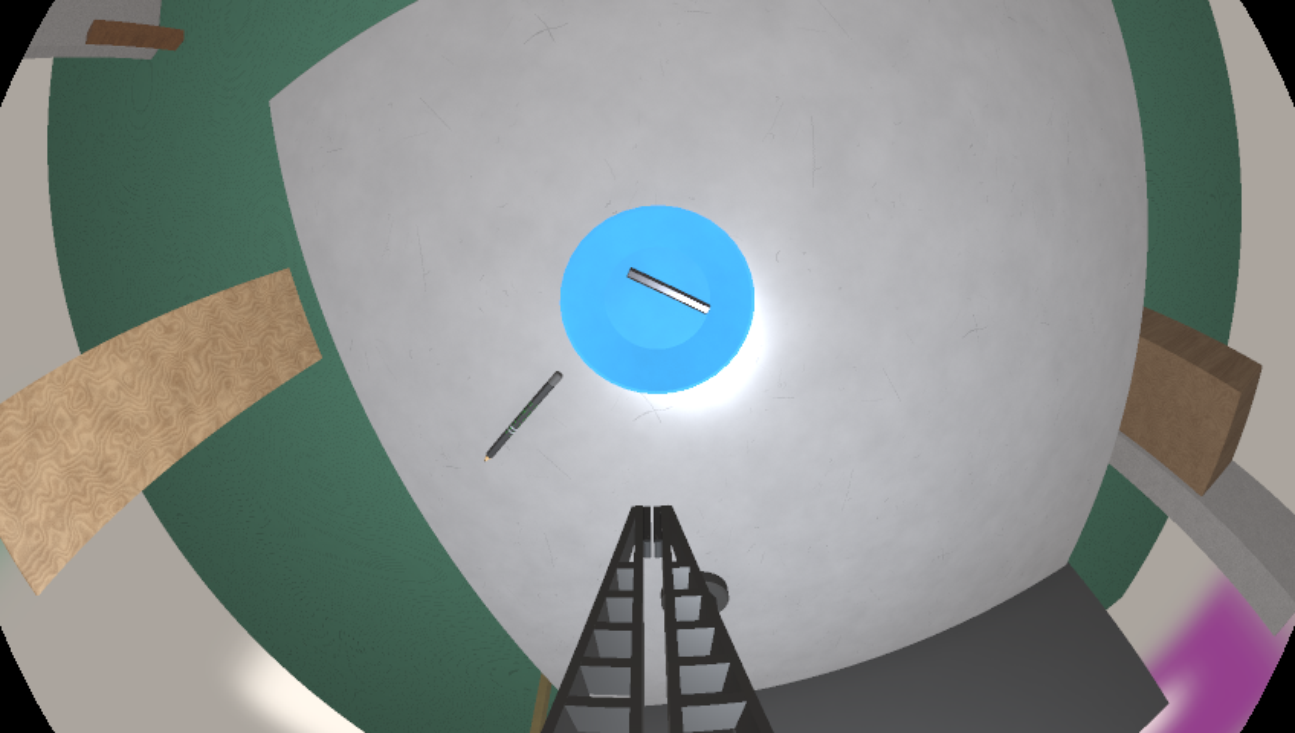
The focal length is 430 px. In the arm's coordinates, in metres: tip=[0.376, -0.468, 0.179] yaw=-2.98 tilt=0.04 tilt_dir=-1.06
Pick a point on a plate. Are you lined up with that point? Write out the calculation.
Plate: at (648, 319)
Going straight down, the gripper lands at: (651, 313)
Error right in the picture ≈ -0.003 m
Error up in the picture ≈ -0.007 m
Picture right, in the arm's axes = (cos(yaw), sin(yaw)) = (cos(-2.98), sin(-2.98)) = (-0.987, -0.161)
Picture up, in the arm's axes = (-sin(yaw), cos(yaw)) = (0.161, -0.987)
Move = error right · picture right + error up · picture up = -0.003 · (-0.987, -0.161) + (-0.007) · (0.161, -0.987) = (0.002, 0.007) m
New position = tip + move = (0.376, -0.468) + (0.002, 0.007) = (0.378, -0.461) m
Length of the move = √(0.002² + 0.007²) = 0.007 m
Lined up (within 0.02 m)? 0.007 < 0.02, so yes
